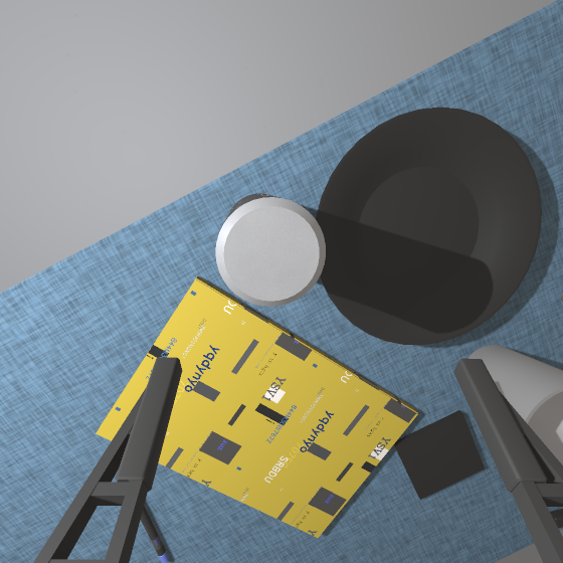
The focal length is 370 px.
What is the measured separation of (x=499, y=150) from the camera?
288mm

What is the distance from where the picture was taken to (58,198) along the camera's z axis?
103.9cm

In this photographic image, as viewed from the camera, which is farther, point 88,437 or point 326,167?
point 88,437

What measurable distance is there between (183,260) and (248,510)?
259 mm

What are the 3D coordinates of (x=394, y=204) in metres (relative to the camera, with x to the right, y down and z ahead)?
(0.094, -0.064, 0.305)

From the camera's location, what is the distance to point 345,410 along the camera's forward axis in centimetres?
34.1

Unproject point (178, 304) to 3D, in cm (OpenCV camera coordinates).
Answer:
(-8.7, 1.9, 31.1)

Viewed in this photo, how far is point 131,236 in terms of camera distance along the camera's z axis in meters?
0.29

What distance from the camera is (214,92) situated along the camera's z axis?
101.5 cm

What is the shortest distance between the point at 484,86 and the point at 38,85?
1.10 metres

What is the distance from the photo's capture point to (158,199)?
1.07 m

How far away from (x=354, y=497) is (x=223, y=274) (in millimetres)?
320

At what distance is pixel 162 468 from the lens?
34.8 cm

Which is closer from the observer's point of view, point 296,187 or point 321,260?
point 321,260

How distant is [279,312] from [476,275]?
0.17 metres

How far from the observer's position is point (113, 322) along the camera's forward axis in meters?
0.31

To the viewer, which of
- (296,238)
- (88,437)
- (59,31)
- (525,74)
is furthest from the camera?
(59,31)

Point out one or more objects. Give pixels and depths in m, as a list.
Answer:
- plug (558,517): 0.402 m
- cup (529,391): 0.272 m
- can (269,250): 0.172 m
- plate (428,225): 0.312 m
- book (264,412): 0.333 m
- tile (439,454): 0.369 m
